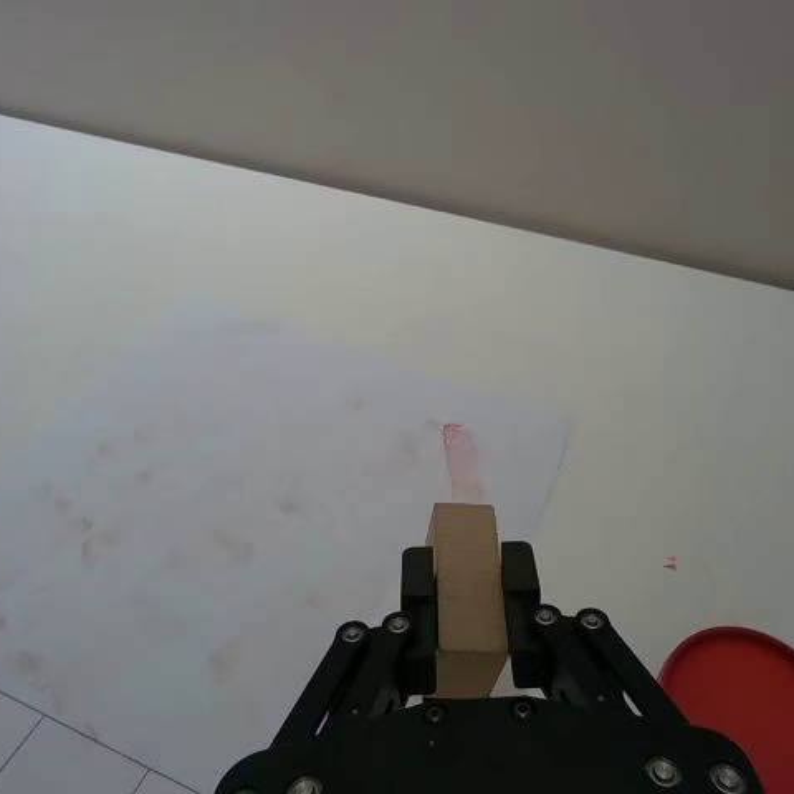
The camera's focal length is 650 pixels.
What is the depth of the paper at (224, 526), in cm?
25.2
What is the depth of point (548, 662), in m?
0.14
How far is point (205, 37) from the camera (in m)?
0.40
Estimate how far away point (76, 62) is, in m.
0.44
